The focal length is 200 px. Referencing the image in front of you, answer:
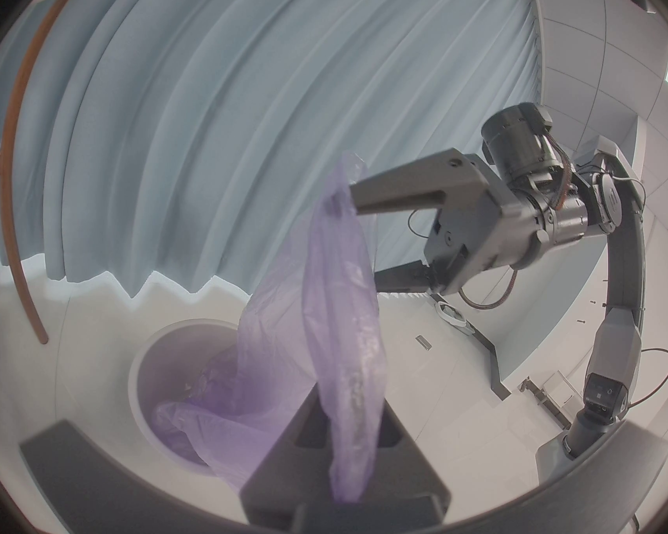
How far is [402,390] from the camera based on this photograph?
0.729 m

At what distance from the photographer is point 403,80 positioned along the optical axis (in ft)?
1.657

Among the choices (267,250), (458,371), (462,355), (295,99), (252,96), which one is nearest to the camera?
(252,96)

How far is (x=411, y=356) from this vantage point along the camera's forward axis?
3.223 feet

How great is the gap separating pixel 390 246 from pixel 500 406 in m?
1.358

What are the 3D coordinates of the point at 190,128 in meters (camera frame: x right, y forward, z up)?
(-0.317, 0.330, 0.301)

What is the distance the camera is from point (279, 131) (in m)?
0.478

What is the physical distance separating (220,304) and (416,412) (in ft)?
2.733

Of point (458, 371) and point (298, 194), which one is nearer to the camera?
point (298, 194)

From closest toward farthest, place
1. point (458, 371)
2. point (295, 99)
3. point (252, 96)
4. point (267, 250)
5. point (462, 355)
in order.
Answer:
point (252, 96), point (295, 99), point (267, 250), point (458, 371), point (462, 355)

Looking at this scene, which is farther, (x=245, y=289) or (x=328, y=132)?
(x=245, y=289)

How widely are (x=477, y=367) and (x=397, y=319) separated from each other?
33.85 inches

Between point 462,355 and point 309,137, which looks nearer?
point 309,137

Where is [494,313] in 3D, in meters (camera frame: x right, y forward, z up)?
(1.879, 1.947, -0.557)

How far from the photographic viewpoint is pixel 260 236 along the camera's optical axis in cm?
61.1

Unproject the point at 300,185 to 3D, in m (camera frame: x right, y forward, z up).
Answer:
(-0.099, 0.559, 0.236)

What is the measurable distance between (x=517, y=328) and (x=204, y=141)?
279.1 cm

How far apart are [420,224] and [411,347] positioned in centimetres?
72.8

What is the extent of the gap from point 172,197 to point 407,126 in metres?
0.836

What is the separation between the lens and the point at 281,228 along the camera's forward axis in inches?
24.23

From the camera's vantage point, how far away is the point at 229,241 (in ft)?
1.945

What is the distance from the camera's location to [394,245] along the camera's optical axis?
1120 mm

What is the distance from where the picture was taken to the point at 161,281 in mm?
525
